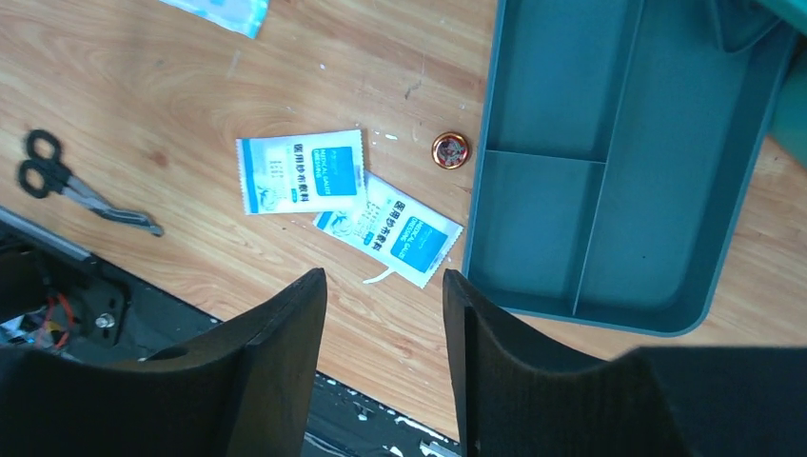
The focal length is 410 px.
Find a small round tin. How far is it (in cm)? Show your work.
Pixel: (450, 149)
Opposite edges: (437, 164), (464, 137)
Apparent span = √((464 − 437)² + (164 − 137)²) = 38 px
Real span ≈ 2.6 cm
Depth = focal length × real span ÷ apparent span = 410 × 2.6 ÷ 38 = 28.1 cm
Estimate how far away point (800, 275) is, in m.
0.266
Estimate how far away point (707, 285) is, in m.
0.255
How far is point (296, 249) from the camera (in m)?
0.334
